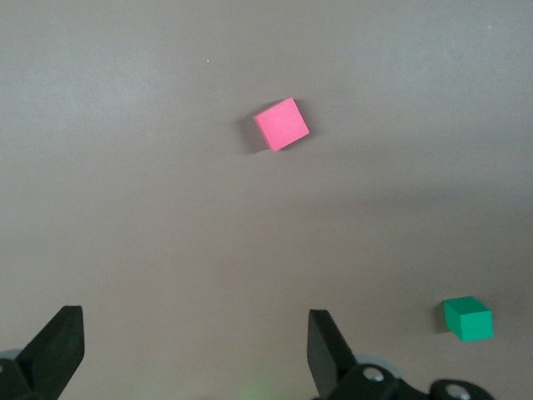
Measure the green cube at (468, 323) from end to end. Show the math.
Real span ~ 6.8 cm
Edge pixels: (465, 297), (471, 340)
Span in the image = sqrt((471 - 465)**2 + (340 - 297)**2) = 43 px
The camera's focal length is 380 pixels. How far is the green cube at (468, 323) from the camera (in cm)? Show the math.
Depth = focal length * real span / span in the image = 380 * 6.8 / 43 = 60.1 cm
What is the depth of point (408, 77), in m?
0.597
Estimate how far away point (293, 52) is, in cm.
59.6
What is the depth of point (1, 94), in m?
0.623
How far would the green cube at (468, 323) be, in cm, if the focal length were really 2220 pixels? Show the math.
Depth = focal length * real span / span in the image = 2220 * 6.8 / 43 = 351.1 cm
